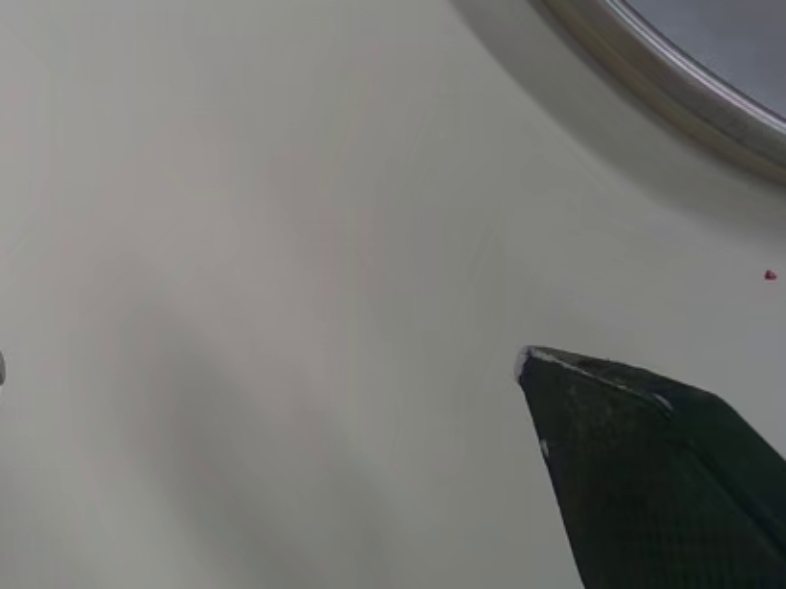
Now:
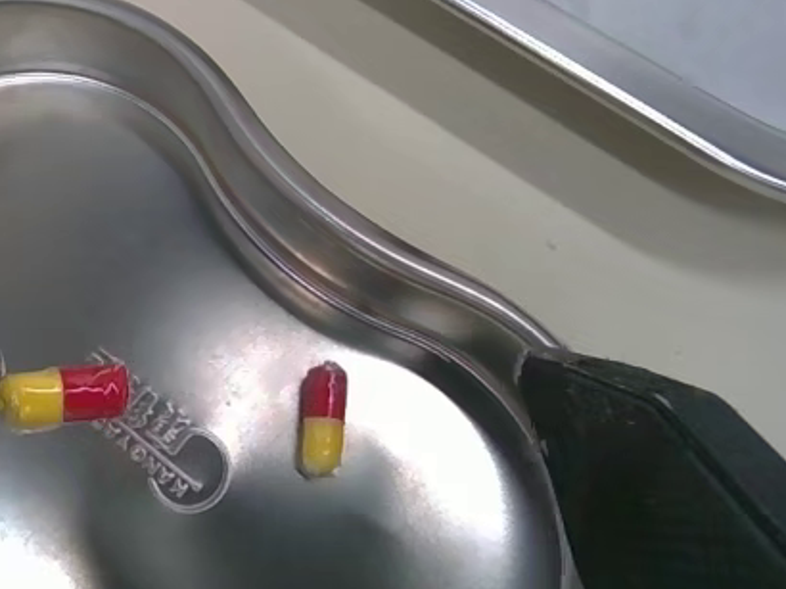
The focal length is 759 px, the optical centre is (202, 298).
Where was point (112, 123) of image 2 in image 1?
out of view
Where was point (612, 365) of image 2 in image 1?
on the gripper
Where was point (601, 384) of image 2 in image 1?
on the gripper
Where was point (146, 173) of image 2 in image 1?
out of view
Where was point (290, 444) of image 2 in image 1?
out of view
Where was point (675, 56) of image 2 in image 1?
out of view
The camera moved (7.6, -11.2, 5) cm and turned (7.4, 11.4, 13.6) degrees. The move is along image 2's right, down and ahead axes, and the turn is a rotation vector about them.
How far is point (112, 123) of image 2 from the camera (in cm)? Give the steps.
Same point in image 1: out of view, so can't triangulate
Depth ≈ 15.4 cm
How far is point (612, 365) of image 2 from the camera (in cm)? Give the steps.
Same point in image 1: it moves with the camera, so can't triangulate
Depth ≈ 8.7 cm
